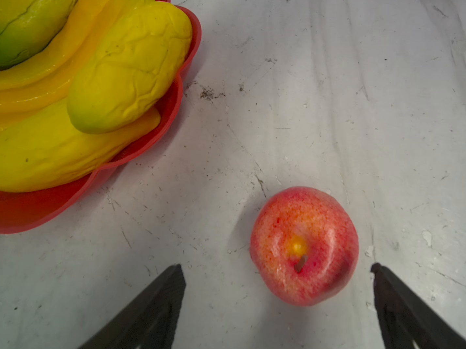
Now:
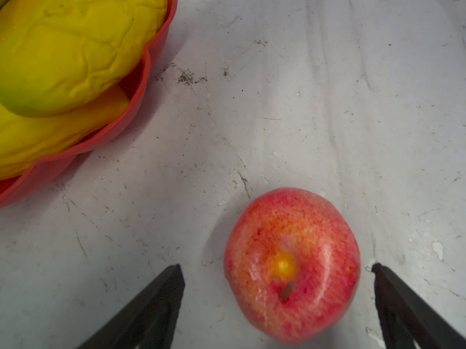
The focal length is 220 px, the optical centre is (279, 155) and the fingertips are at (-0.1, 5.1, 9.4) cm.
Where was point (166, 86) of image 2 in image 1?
[190, 101]
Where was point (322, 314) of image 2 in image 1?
[328, 281]
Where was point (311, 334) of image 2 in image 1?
[320, 298]
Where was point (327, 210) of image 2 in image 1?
[331, 203]
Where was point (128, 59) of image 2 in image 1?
[164, 83]
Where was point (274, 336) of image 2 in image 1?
[291, 300]
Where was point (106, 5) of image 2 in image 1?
[148, 41]
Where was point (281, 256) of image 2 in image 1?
[295, 239]
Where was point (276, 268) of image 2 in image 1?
[292, 248]
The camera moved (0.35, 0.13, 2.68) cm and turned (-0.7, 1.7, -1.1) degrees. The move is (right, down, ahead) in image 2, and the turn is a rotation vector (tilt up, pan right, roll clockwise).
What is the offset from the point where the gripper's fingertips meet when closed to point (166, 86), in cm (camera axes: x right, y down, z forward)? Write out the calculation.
Match in image 1: (190, 101)
Lens distortion: small
With the camera's turn undone = (190, 101) rotated by (0.7, -1.7, 1.1) degrees = (183, 96)
Shift in x = 183 - 166 = 17 px
Pixels from centre = 183 - 279 = -96 px
Depth = (focal length * move right - pixels from centre * move ahead) / shift = (220 * 0.35 - (-96) * 2.68) / 17 = (77 - (-257.28)) / 17 = 334.28 / 17 = 19.7 cm
Right of the camera ~ -10.2 cm
Down from the camera ~ -5.8 cm
Offset = (right, down, depth) - fingertips = (-10.2, -5.8, 19.7) - (-0.1, 5.1, 9.4) = (-10.1, -10.9, 10.3) cm
Would closing now pinch that exact spot? no
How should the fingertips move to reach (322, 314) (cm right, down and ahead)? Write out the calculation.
Match in image 1: (328, 281)
Lens distortion: small
With the camera's turn undone = (328, 281) rotated by (0.7, -1.7, 1.1) degrees = (319, 278)
Shift in y = 278 - 314 = -36 px
Pixels from centre = 278 - 155 = 123 px
Depth = (focal length * move down - pixels from centre * move ahead) / shift = (220 * 0.13 - 123 * 2.68) / (-36) = (28.6 - 329.64) / (-36) = -301.04 / (-36) = 8.4 cm
Right of the camera ~ 1.6 cm
Down from the camera ~ 5.7 cm
Offset = (right, down, depth) - fingertips = (1.6, 5.7, 8.4) - (-0.1, 5.1, 9.4) = (1.7, 0.6, -1.0) cm
Would closing now pinch that exact spot? yes
